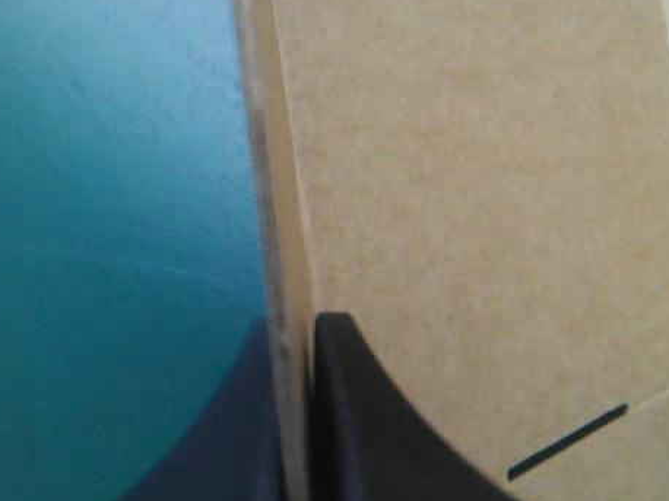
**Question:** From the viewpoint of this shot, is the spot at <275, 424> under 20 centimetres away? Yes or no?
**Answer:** Yes.

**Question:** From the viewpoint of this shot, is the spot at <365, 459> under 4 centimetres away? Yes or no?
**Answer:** No.

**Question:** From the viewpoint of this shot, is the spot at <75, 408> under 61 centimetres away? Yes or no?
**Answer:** Yes.

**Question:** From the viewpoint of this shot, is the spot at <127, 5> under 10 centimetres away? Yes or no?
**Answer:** No.

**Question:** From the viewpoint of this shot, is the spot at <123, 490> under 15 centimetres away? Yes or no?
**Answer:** No.

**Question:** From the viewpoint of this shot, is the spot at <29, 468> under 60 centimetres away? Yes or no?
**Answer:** Yes.

